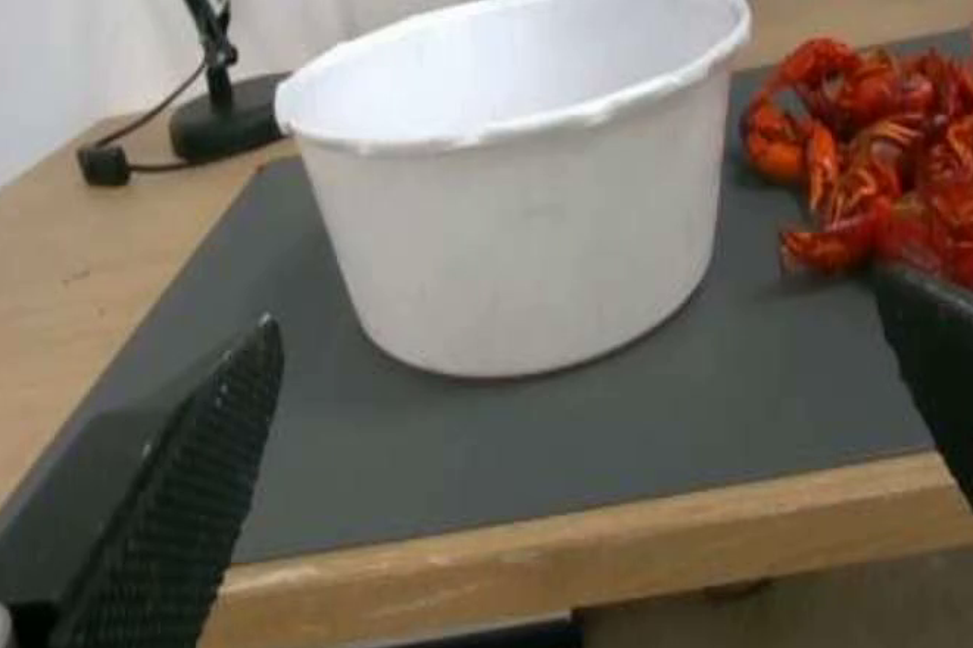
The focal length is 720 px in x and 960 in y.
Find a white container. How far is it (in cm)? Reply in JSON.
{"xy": [511, 153], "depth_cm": 27.9}
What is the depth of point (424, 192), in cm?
29.2
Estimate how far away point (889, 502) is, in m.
0.246
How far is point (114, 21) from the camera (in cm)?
86.6
